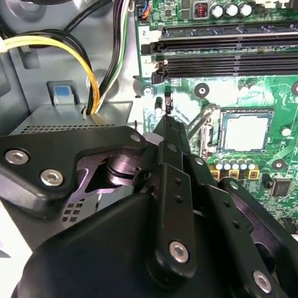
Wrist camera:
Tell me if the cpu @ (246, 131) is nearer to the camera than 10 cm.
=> no
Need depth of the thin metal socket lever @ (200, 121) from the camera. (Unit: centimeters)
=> Around 21 cm.
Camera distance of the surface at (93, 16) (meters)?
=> Approximately 0.18 m.
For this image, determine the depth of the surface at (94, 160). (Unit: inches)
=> It's about 4 in away.
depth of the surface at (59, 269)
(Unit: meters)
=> 0.05 m or so.
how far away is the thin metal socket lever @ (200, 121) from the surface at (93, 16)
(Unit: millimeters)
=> Approximately 118 mm.
